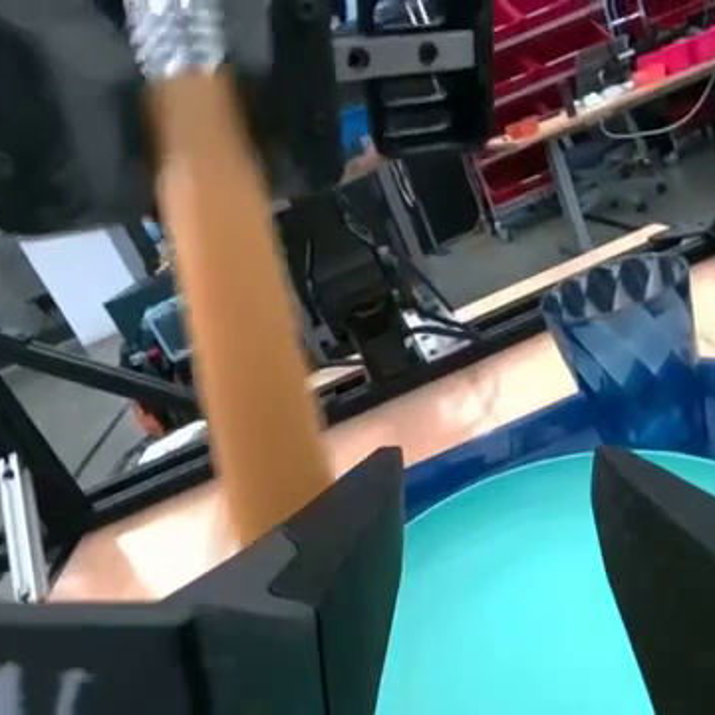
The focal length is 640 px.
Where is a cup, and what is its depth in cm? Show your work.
Location: (600, 338)
Edge pixels: (567, 365), (695, 350)
Size in the image = sqrt((695 - 567)^2 + (365 - 350)^2) = 129 px
Real size: about 7.3 cm
Distance = focal length * real size / size in the image = 640 * 7.3 / 129 = 36.2 cm
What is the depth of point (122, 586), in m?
0.506
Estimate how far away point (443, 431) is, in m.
0.539
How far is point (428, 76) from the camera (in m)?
0.187
